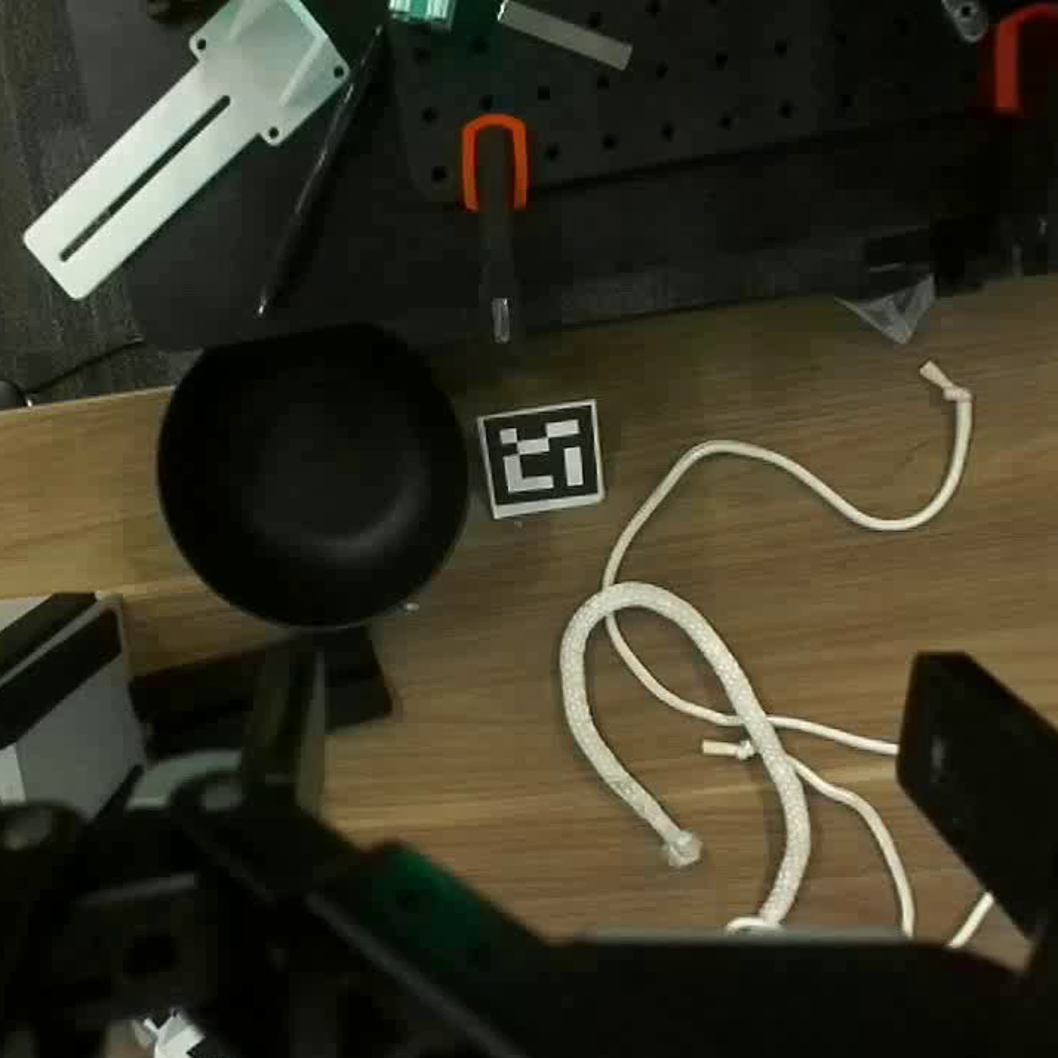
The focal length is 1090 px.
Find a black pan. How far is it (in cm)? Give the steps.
Pixel: (311, 446)
Edges: (161, 506), (464, 457)
Apparent span = √((464 - 161)² + (506 - 457)²) = 307 px
Real span ≈ 16.8 cm
Distance from the camera = focal length · real span / apparent span = 1090 · 16.8 / 307 = 59.6 cm
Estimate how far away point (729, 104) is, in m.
0.474
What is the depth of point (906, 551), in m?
0.623
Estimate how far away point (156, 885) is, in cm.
11.1
